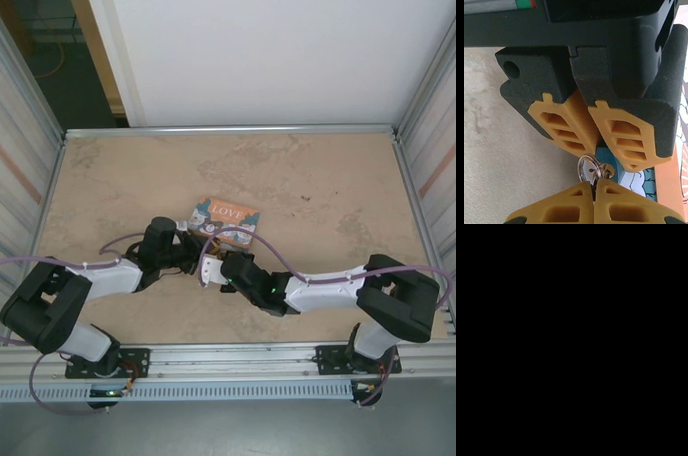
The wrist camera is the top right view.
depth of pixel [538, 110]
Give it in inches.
Approximately 3.1 in.
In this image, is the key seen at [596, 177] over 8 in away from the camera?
No.
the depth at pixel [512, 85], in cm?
Approximately 7.5 cm.
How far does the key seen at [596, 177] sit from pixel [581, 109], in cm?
Approximately 3.5 cm.
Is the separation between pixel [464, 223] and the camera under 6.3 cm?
No.
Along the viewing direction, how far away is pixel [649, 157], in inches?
Approximately 3.3 in.
